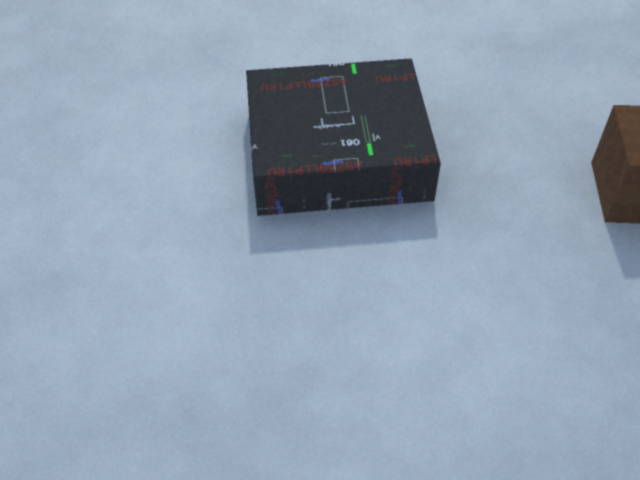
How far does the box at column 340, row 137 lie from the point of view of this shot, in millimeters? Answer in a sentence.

The box at column 340, row 137 sits 358 mm from the camera.

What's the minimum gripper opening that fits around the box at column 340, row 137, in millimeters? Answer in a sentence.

The width of the box at column 340, row 137 is 84 mm.

